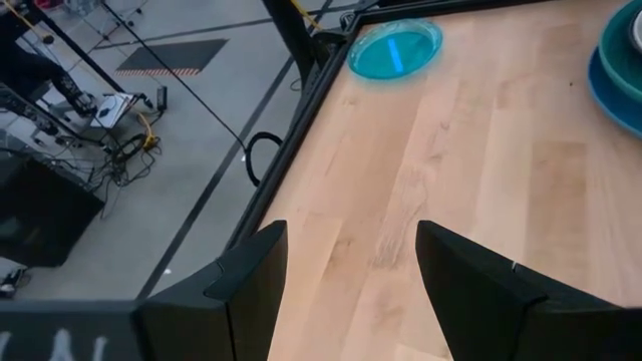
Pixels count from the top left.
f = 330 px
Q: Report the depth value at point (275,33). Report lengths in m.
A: 2.757 m
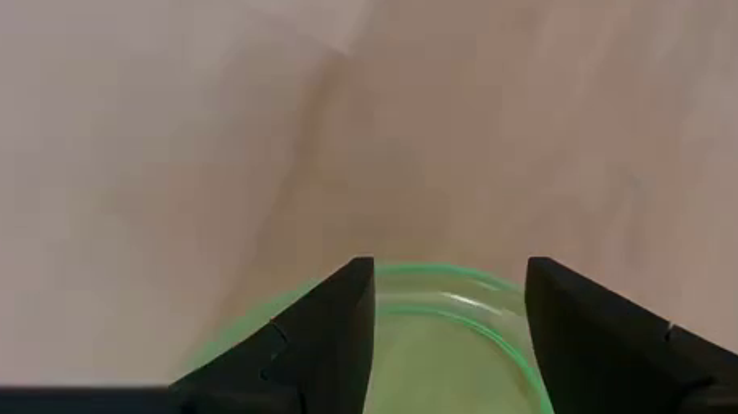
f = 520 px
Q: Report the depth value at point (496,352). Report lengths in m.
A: 0.173 m
